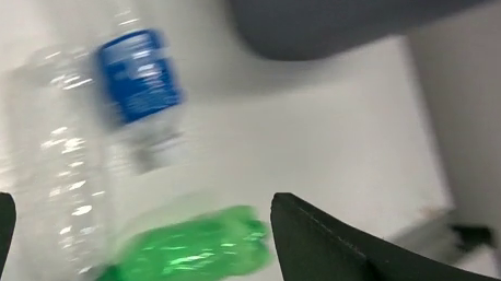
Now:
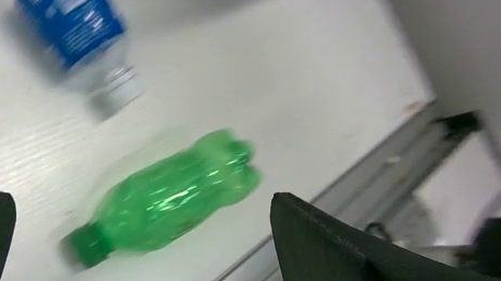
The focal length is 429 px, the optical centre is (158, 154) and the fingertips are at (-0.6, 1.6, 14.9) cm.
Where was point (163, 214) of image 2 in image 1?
[177, 272]
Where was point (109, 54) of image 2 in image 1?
[163, 119]
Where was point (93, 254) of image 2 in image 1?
out of view
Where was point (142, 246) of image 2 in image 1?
out of view
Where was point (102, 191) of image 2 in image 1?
[127, 236]
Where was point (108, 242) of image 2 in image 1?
out of view
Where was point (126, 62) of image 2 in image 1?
[175, 129]
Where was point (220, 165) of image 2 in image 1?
[237, 239]
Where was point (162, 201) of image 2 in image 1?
[178, 259]
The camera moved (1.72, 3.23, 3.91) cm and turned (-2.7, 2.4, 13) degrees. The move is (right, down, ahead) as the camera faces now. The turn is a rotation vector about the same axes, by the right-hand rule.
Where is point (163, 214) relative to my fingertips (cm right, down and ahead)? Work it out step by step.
In image 1: (177, 272)
Lens distortion: small
Corrected for the turn = (177, 272) rotated by (2.7, -2.4, -13) degrees = (182, 245)
Parallax in y = 245 - 214 = 31 px
Pixels from centre = 245 - 154 = 91 px
Depth = (focal length * move down - pixels from centre * move ahead) / parallax = (429 * 3.23 - 91 * 3.91) / 31 = (1385.67 - 355.81) / 31 = 1029.86 / 31 = 33.2 cm
Right of the camera = (x - centre x) * depth / focal length = (163 - 158) * 33.2 / 429 = 0.4 cm
Down from the camera = (y - centre y) * depth / focal length = (214 - 154) * 33.2 / 429 = 4.6 cm
Offset = (right, down, depth) - fingertips = (0.4, 4.6, 33.2) - (-0.6, 1.6, 14.9) = (1.0, 3.0, 18.3) cm
If I closed now, would that point be between the fingertips? no
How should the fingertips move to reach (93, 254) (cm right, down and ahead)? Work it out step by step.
In image 1: out of view, so can't triangulate
Depth by eye ≈ 31.0 cm
Right of the camera = (x - centre x) * depth / focal length = (93 - 158) * 31.0 / 429 = -4.7 cm
Down from the camera = (y - centre y) * depth / focal length = (254 - 154) * 31.0 / 429 = 7.2 cm
Offset = (right, down, depth) - fingertips = (-4.7, 7.2, 31.0) - (-0.6, 1.6, 14.9) = (-4.1, 5.6, 16.1) cm
If I closed now, would that point be between the fingertips? no
